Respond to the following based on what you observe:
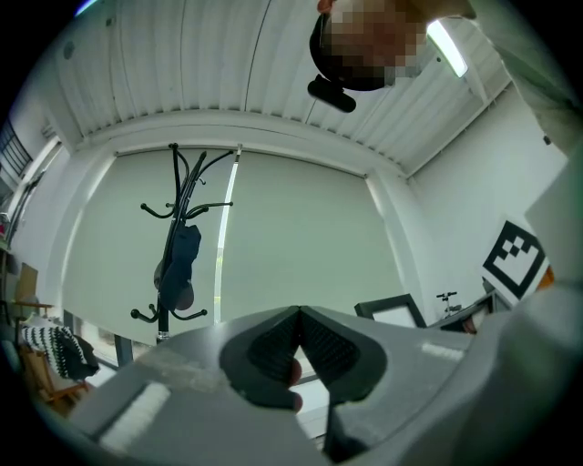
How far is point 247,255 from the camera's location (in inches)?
36.70

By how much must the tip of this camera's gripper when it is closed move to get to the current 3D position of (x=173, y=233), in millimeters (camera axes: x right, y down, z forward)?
(-394, -64, 245)

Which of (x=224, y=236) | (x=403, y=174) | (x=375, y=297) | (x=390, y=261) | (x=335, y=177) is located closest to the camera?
(x=224, y=236)

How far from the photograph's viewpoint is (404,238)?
1.318 meters

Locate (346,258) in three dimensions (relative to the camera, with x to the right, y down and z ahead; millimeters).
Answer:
(465, 199, 1173)

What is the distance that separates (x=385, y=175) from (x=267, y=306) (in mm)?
2305

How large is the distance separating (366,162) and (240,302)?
88.17 inches

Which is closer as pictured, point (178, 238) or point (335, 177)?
point (178, 238)

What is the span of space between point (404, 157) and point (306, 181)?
1.866 metres

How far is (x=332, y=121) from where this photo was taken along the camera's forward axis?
4.416 feet

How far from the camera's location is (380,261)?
4.236ft

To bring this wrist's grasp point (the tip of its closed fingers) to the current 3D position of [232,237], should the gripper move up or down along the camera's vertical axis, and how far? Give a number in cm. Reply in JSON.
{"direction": "up", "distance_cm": 5.1}

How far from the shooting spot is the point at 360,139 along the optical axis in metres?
1.555

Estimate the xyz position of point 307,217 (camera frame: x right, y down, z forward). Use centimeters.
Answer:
(11.7, -16.9, 122.1)

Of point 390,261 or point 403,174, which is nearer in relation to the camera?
point 390,261

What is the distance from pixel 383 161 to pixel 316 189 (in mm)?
1325

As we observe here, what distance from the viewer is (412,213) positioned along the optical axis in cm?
159.2

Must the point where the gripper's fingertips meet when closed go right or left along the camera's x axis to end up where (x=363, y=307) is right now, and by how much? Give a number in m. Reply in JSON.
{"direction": "right", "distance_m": 0.084}

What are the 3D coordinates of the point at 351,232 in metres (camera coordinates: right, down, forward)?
(0.568, -0.042, 1.317)

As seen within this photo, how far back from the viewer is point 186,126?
3.351ft

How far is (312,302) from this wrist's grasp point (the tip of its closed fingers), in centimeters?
93.3

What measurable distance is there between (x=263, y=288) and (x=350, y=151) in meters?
1.888

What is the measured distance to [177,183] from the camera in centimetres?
36.9

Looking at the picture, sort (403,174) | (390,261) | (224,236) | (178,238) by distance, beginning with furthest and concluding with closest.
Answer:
(403,174) > (390,261) > (224,236) > (178,238)

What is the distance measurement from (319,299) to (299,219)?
675 mm

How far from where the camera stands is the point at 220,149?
49.78 inches

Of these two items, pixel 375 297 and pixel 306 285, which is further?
pixel 375 297
